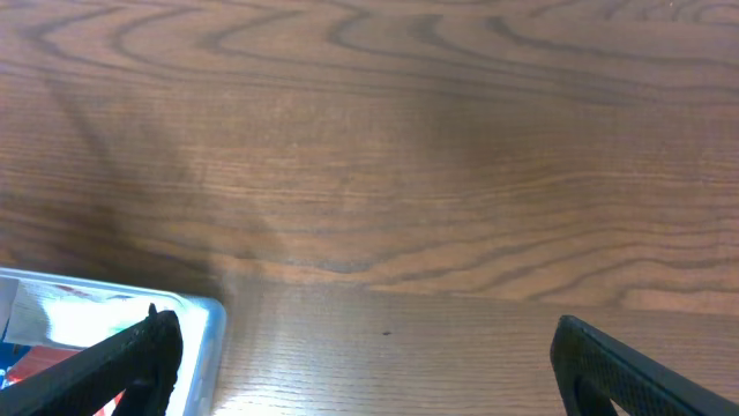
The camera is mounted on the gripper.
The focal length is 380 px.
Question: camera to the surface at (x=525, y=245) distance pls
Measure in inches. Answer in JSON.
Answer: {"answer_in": 13.2}

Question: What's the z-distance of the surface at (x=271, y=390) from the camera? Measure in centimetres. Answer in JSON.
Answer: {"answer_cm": 32.2}

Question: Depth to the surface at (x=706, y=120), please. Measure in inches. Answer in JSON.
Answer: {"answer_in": 13.8}

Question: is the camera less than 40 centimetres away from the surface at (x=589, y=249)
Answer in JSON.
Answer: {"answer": true}

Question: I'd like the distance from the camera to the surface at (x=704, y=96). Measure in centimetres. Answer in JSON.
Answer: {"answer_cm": 35.5}

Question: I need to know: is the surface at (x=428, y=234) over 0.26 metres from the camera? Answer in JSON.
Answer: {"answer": true}

